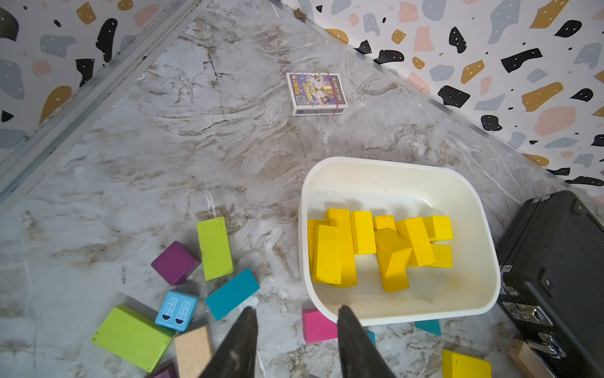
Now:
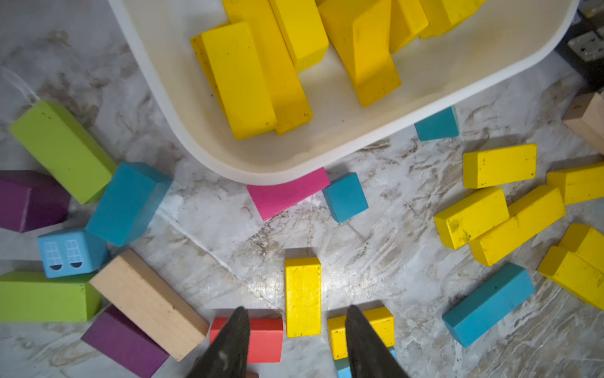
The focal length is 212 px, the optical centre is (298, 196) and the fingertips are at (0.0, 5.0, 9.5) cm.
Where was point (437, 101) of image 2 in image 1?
[431, 313]
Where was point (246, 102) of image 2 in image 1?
[329, 265]
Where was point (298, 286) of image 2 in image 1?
out of view
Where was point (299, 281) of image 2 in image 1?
out of view
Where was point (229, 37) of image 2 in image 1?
[332, 231]
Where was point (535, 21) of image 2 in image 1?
[480, 286]
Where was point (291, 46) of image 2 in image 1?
[357, 247]
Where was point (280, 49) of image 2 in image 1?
[350, 244]
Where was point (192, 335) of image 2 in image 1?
out of view
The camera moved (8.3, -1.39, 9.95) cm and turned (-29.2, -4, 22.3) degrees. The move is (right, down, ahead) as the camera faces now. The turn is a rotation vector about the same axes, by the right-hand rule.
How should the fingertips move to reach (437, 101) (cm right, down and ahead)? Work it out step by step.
Match in image 1: (431, 313)
Lens distortion: small, but non-square pixels can throw off triangulation
Depth by eye: about 11.7 cm
Right of the camera: about 7.7 cm
Down from the camera: about -4.9 cm
Offset = (right, down, depth) - fingertips = (7.7, -4.9, 11.7) - (0.0, 5.0, 9.5) = (7.7, -9.9, 2.2) cm
If I closed now, would that point be between the fingertips? no
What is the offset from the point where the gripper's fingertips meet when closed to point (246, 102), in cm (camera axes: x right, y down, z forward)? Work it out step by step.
Match in image 1: (329, 265)
Lens distortion: small
With the camera's turn undone = (329, 265) rotated by (29.2, 4, -22.3) degrees = (346, 137)
Shift in x = 346 - 246 = 100 px
Pixels from centre = 346 - 298 = 48 px
Depth = (focal length * move right - pixels from centre * move ahead) / shift = (212 * 8.3 - 48 * 9.95) / 100 = (1759.6 - 477.6) / 100 = 1282 / 100 = 12.8 cm
Right of the camera: about -3.1 cm
Down from the camera: about -5.3 cm
Offset = (right, down, depth) - fingertips = (-3.1, -5.3, 12.8) - (0.0, 5.0, 9.5) = (-3.1, -10.3, 3.3) cm
If I closed now, would that point be between the fingertips? no
